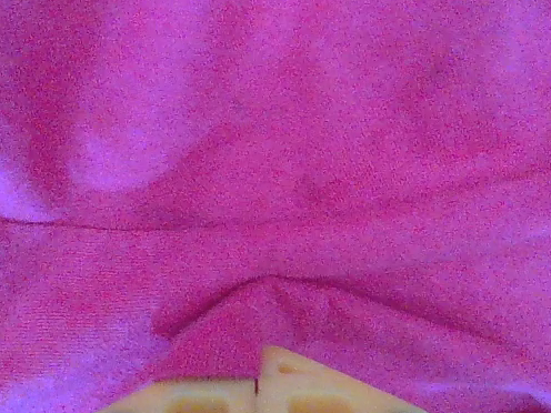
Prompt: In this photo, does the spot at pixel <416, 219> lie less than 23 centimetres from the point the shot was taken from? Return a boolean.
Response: True

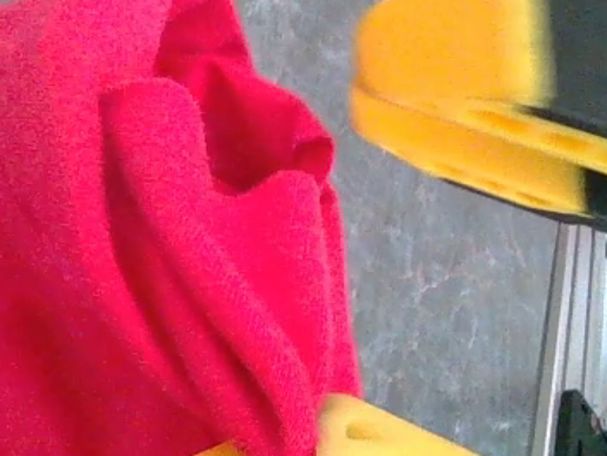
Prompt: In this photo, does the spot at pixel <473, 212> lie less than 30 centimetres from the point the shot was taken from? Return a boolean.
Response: False

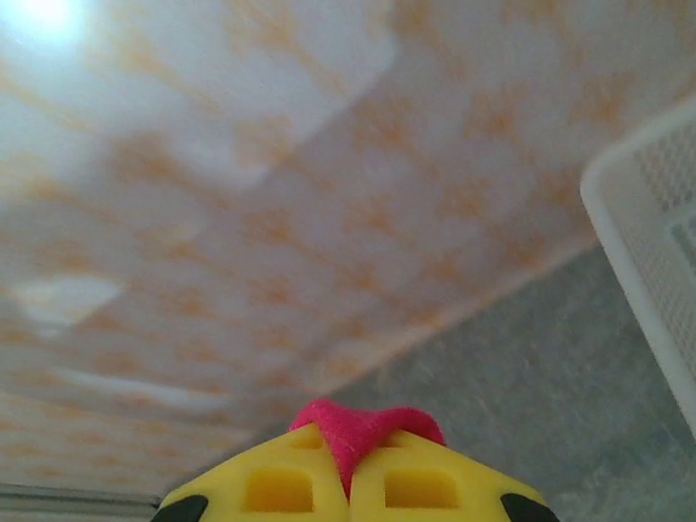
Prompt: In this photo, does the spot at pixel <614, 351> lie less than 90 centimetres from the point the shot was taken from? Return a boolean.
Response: True

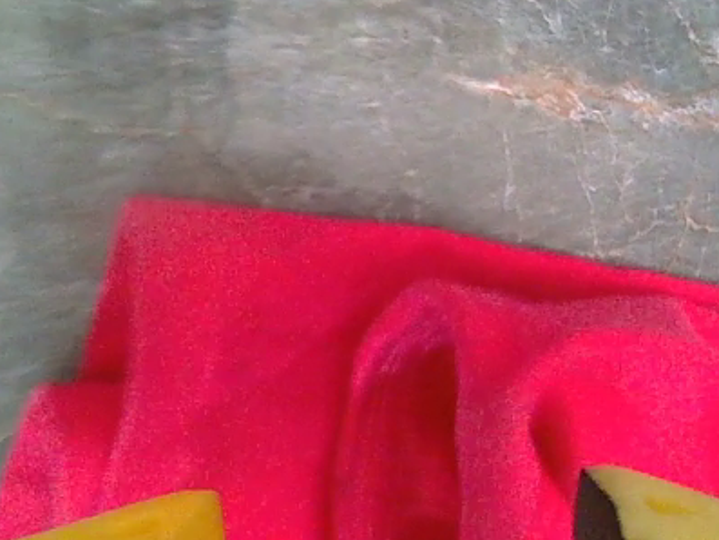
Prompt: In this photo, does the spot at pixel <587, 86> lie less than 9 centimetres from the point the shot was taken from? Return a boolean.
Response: False

